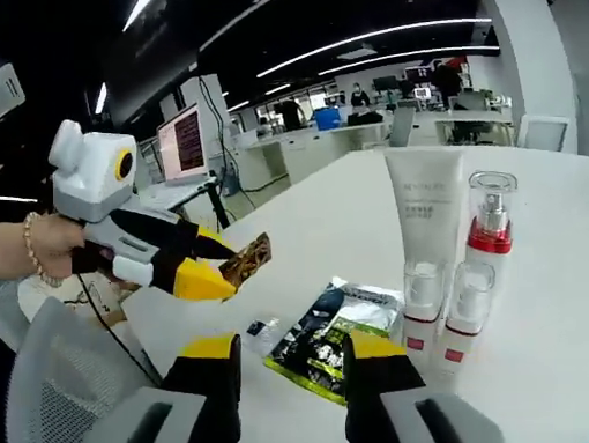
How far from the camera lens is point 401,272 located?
1.054 feet

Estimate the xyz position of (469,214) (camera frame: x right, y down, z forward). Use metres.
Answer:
(0.138, -0.006, 0.157)

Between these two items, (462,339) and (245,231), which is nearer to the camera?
(462,339)

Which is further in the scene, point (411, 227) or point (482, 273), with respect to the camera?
point (411, 227)

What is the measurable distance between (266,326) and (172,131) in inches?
29.82

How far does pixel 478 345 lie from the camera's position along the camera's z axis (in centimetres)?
17.2

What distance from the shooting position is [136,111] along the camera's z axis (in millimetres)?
648

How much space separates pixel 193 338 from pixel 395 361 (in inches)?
12.69

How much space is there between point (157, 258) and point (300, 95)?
5.922 metres

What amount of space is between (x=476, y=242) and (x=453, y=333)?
2.66 inches

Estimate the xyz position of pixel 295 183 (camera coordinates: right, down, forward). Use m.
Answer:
(0.008, -0.512, 3.252)

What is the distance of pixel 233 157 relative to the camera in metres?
3.726

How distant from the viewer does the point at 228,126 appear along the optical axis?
391.5 cm

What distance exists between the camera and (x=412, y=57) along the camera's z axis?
431.8cm

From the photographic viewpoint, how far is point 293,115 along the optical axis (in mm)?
4222

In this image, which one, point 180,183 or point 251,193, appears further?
point 251,193

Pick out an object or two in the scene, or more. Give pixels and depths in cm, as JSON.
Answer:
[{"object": "small dark packet", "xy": [258, 326], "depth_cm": 30.5}, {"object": "gold sachet", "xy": [248, 260], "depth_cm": 21.0}]

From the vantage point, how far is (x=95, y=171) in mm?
138
